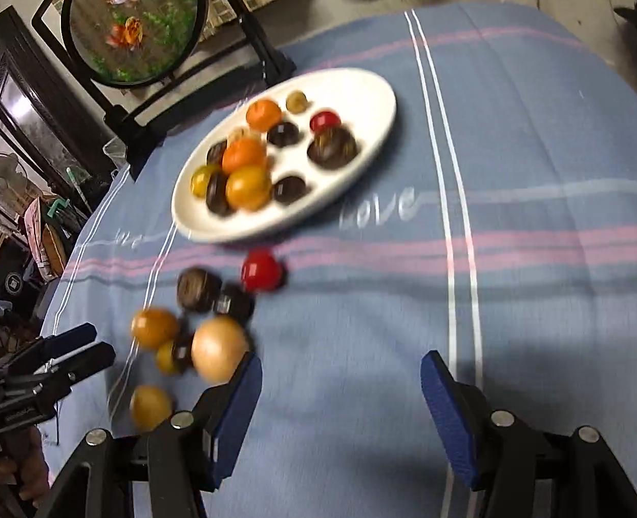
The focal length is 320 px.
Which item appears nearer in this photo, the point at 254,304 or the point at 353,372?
the point at 353,372

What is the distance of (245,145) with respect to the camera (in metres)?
0.291

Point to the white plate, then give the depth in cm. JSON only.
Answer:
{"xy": [368, 96], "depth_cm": 29.4}

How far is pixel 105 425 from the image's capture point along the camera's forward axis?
239 mm

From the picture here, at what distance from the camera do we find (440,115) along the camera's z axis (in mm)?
245

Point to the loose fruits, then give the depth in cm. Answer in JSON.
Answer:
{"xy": [220, 349], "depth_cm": 19.2}

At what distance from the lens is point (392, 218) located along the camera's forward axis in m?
0.218

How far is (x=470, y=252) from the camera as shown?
0.568 ft

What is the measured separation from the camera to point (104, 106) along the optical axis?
0.471 metres

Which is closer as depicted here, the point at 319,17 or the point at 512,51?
the point at 512,51

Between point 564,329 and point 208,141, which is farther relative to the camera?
point 208,141

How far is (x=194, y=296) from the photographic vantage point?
0.812 feet

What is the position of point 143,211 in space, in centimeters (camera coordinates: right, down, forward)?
(-26.9, -7.5, 42.6)

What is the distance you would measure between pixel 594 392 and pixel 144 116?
769mm

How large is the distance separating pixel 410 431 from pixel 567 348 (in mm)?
93

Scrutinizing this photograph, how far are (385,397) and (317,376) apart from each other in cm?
4.5

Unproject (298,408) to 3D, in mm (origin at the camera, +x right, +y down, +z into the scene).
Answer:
(-13, 89, 174)

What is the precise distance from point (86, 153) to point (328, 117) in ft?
5.345

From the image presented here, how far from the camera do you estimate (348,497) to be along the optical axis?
5.16 inches
